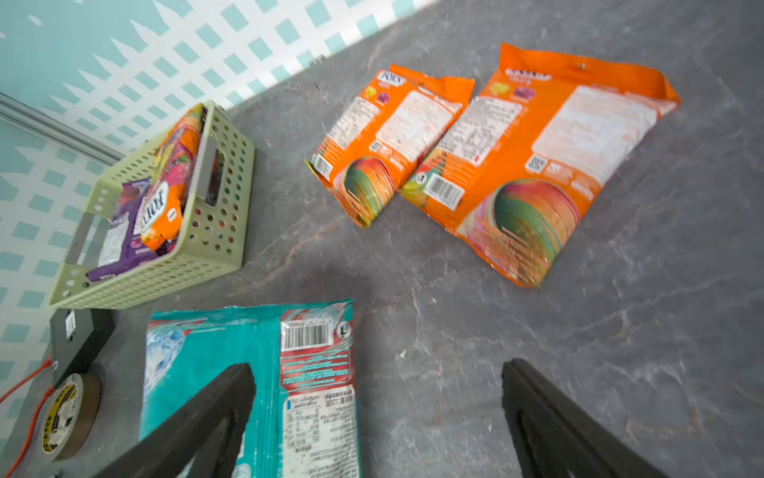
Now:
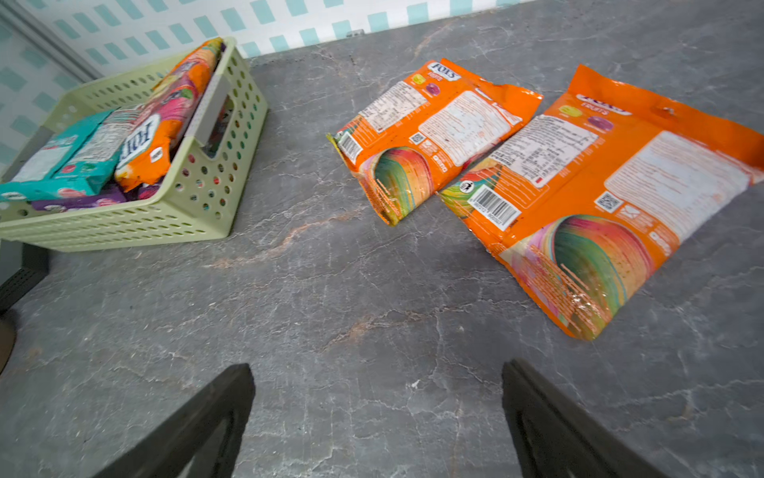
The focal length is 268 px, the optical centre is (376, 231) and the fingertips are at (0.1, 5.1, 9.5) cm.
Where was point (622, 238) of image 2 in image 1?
[548, 193]
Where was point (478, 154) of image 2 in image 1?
[428, 146]
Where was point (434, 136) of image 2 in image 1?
[388, 140]
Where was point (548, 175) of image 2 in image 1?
[484, 152]
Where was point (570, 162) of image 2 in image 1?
[501, 136]
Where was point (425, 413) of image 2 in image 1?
[414, 376]
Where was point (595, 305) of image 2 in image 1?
[534, 256]
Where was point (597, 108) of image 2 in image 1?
[522, 79]
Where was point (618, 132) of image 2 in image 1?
[539, 98]
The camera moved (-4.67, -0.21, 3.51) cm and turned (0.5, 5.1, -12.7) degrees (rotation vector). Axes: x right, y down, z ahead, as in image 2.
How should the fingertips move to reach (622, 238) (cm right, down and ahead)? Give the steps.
Same point in image 1: (548, 193)
Lens distortion: small
With the camera's turn undone = (548, 193) rotated by (-0.5, -5.1, 12.7) degrees = (520, 231)
Disparity in x = 520 − 622 = -102 px
Pixels from centre = 520 − 376 = 144 px
Depth = (focal length × move right − pixels from centre × move ahead) ÷ disparity = (268 × (-4.67) − 144 × 3.51) ÷ (-102) = (-1251.56 − 505.44) ÷ (-102) = -1757 ÷ (-102) = 17.2 cm
Right of the camera = (x − centre x) × depth ÷ focal length = (622 − 376) × 17.2 ÷ 268 = 15.8 cm
Down from the camera = (y − centre y) × depth ÷ focal length = (238 − 231) × 17.2 ÷ 268 = 0.4 cm
Offset = (right, down, depth) − fingertips = (15.8, 0.4, 17.2) − (0.1, 5.1, 9.5) = (15.7, -4.7, 7.7) cm
Would the fingertips close on that exact spot? no
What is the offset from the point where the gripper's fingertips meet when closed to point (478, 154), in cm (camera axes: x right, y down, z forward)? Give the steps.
Same point in image 1: (428, 146)
Lens distortion: small
With the camera's turn undone = (428, 146) rotated by (-0.5, -5.1, 12.7) degrees = (420, 161)
Disparity in x = 420 − 478 = -58 px
Pixels from centre = 420 − 376 = 44 px
Depth = (focal length × move right − pixels from centre × move ahead) ÷ disparity = (268 × (-4.67) − 44 × 3.51) ÷ (-58) = (-1251.56 − 154.44) ÷ (-58) = -1406 ÷ (-58) = 24.2 cm
Right of the camera ≈ 9.3 cm
Down from the camera ≈ -6.5 cm
Offset = (right, down, depth) − fingertips = (9.3, -6.5, 24.2) − (0.1, 5.1, 9.5) = (9.2, -11.6, 14.7) cm
Would the fingertips close on that exact spot? no
